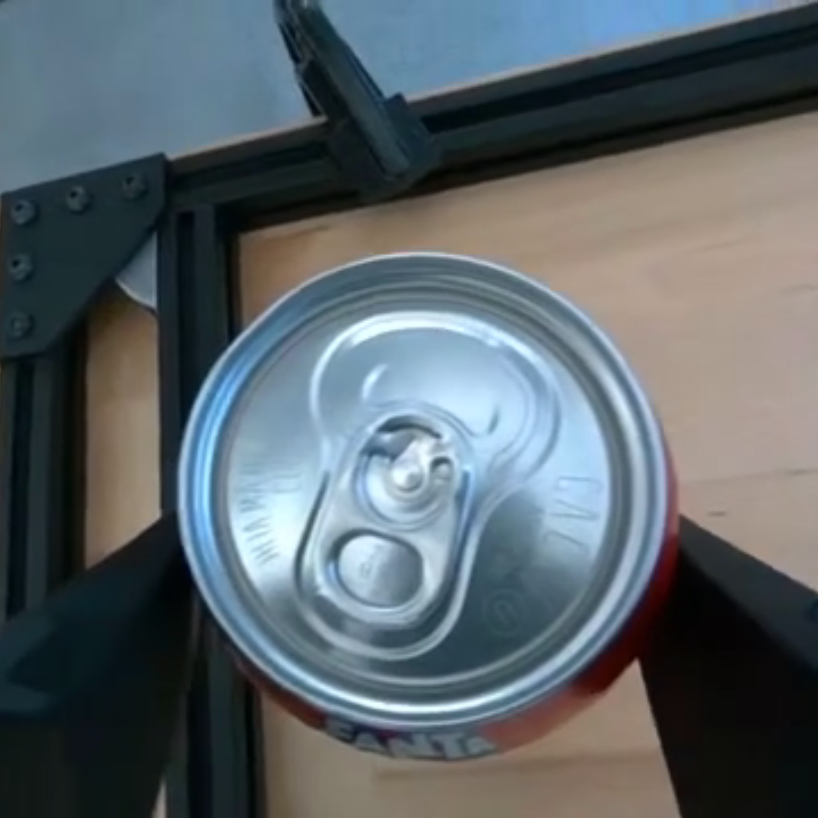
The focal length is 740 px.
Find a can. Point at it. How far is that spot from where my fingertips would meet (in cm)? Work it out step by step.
Where the fingertips would meet: pixel (374, 545), depth: about 11.0 cm
Can: pixel (428, 496), depth: about 8.4 cm
Ahead = object depth - fingertip depth = 8.4 - 11.0 = -2.6 cm
Right of the fingertips: about 0.4 cm
Down from the fingertips: about -1.0 cm
Total distance = sqrt(ahead^2 + right^2 + down^2) = sqrt((-2.6)^2 + 0.4^2 + (-1.0)^2) = 2.8 cm
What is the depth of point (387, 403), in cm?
8.8
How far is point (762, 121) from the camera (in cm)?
20.2
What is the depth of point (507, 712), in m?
0.076
